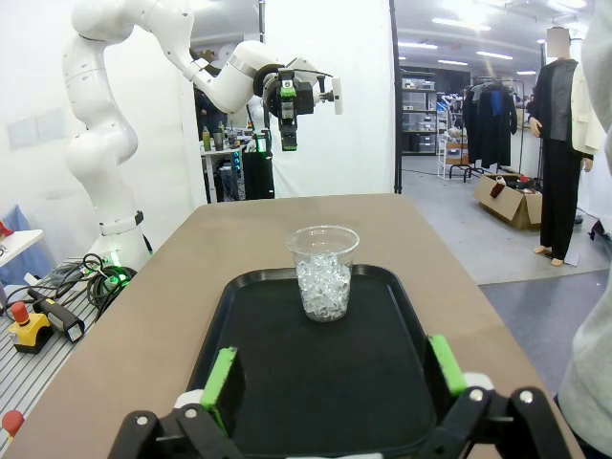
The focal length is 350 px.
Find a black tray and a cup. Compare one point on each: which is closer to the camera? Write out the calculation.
Black tray: at (337, 387), depth ≈ 32.2 cm
Cup: at (321, 255), depth ≈ 38.5 cm
Compare the depths: 32.2 < 38.5
Closer to the camera: black tray
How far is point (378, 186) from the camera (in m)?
2.460
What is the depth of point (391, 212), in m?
0.767
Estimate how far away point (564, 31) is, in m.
1.559
